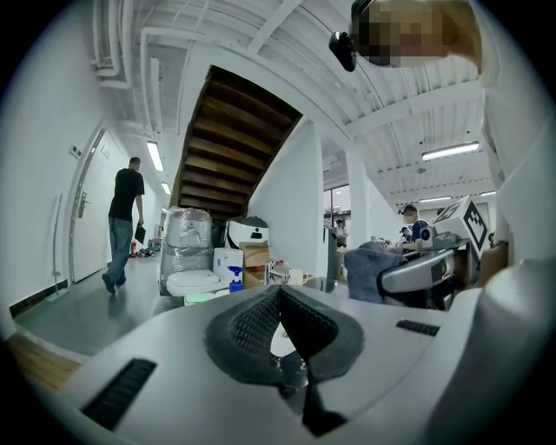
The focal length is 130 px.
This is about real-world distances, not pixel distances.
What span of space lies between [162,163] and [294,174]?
9.717 feet

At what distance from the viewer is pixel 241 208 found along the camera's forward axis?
8.467 ft

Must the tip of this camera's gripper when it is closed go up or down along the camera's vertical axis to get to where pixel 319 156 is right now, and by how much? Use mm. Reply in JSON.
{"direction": "up", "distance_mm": 830}

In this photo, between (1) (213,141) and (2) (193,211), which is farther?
(1) (213,141)

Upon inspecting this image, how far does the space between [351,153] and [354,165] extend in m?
0.250

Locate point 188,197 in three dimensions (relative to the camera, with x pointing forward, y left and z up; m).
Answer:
(2.031, 1.594, 0.415)

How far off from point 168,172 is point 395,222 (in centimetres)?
854.8

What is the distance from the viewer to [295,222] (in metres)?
1.526

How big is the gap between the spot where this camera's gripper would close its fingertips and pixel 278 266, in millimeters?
1367

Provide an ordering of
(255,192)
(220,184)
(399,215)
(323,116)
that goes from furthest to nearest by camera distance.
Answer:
(399,215)
(255,192)
(220,184)
(323,116)

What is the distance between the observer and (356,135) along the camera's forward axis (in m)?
1.630

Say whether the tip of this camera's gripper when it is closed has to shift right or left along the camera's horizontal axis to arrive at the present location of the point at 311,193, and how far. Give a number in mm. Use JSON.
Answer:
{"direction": "right", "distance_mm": 356}

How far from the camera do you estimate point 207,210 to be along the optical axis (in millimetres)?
2250

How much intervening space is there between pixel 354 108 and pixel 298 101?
0.858 metres

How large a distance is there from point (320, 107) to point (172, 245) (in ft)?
7.385

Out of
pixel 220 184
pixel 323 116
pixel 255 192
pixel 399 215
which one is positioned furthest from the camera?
pixel 399 215

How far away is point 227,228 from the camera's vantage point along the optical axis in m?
1.680

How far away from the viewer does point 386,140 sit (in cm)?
170.3

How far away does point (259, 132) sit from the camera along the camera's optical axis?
159.0cm

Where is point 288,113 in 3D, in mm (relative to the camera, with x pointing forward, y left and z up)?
(1495, -145, 1480)

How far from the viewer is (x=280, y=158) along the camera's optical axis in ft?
6.530

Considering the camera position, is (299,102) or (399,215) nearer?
(299,102)

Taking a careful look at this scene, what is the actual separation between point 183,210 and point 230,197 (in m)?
1.157

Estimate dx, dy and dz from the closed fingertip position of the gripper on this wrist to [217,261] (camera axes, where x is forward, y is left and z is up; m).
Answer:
(1.092, 0.610, -0.345)

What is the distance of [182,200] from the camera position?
1.980 metres

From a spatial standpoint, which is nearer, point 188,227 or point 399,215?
point 188,227

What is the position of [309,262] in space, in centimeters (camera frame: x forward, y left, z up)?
(129.0, -32.3, -43.0)
